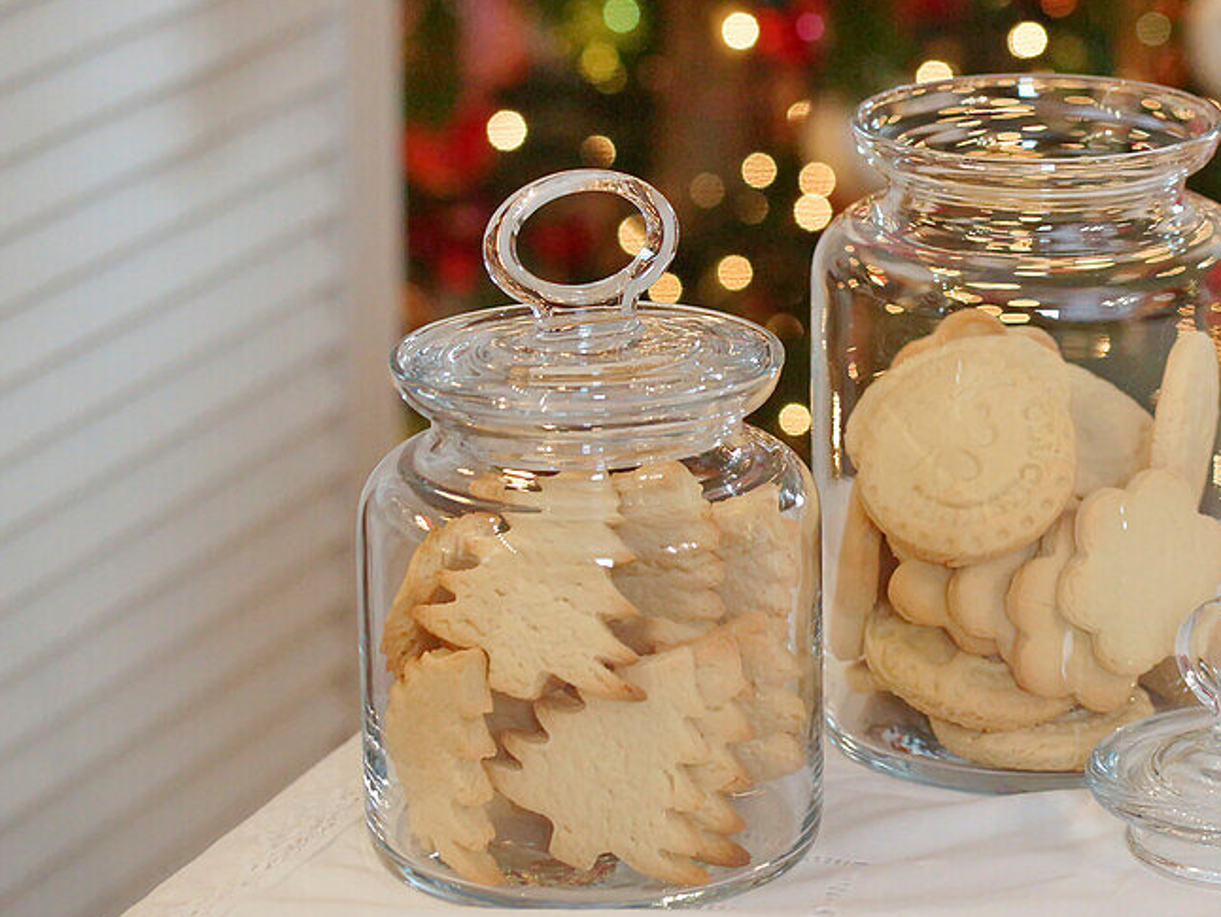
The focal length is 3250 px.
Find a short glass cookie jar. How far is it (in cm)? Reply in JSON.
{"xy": [590, 596], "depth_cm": 74.5}
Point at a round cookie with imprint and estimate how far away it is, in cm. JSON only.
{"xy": [964, 450], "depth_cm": 80.5}
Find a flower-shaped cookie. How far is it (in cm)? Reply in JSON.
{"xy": [1140, 570], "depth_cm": 81.8}
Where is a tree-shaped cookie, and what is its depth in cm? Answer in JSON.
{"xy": [622, 778], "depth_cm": 75.2}
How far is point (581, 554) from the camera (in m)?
0.748
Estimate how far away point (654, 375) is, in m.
0.768
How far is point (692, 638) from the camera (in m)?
0.759
